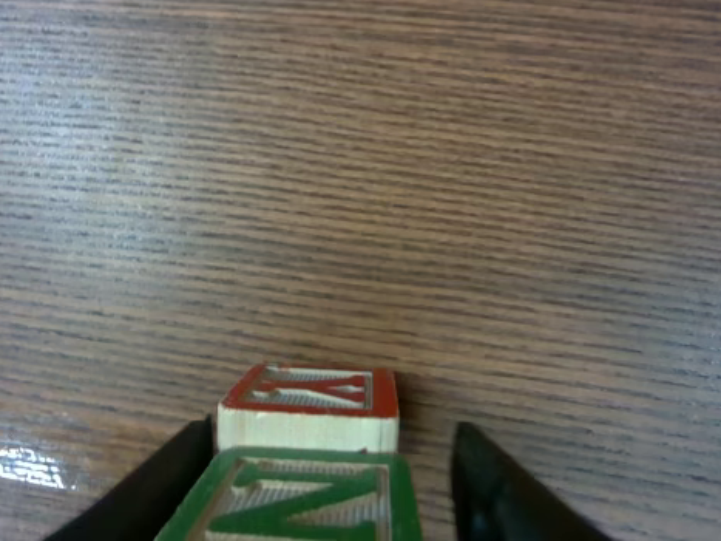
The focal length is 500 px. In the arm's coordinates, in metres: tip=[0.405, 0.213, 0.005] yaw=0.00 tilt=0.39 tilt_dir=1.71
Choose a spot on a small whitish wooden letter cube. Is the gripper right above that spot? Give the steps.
Small whitish wooden letter cube: at (294, 407)
Going straight down, the gripper lands at: (330, 445)
Gap right in the picture ≈ -0.005 m
Gap up in the picture ≈ 0.012 m
Picture right, in the arm's axes = (cos(yaw), sin(yaw)) = (cos(0.00), sin(0.00)) = (1.000, 0.000)
Picture up, in the arm's axes = (-sin(yaw), cos(yaw)) = (0.000, 1.000)
Move = gap right · picture right + gap up · picture up = -0.005 · (1.000, 0.000) + 0.012 · (0.000, 1.000) = (-0.005, 0.012) m
Target = tip + move = (0.405, 0.213) + (-0.005, 0.012) = (0.400, 0.225) m
Length of the move = √((-0.005)² + 0.012²) = 0.013 m
Lined up (within 0.02 m)? 0.013 < 0.02, so yes
